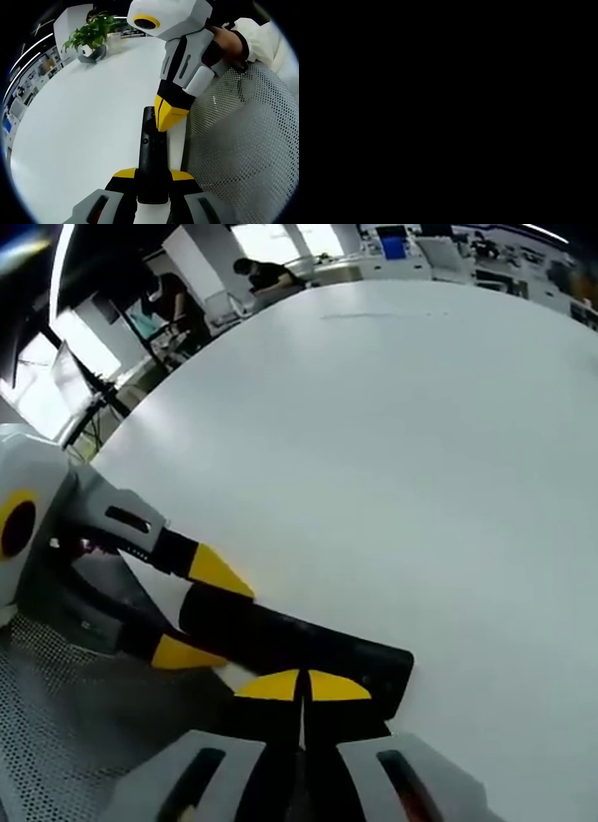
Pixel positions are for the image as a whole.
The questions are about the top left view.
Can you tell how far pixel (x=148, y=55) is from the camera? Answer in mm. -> It's 393 mm away.
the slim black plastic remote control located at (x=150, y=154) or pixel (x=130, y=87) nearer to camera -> The slim black plastic remote control located at (x=150, y=154) sits closer.
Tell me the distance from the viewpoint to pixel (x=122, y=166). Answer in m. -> 0.126 m from the camera.
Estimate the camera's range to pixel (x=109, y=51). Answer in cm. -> About 43.5 cm.
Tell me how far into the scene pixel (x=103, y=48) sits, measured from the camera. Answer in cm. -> Roughly 39.5 cm.
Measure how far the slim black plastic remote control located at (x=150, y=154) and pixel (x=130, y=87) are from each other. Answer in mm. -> That's roughly 178 mm.
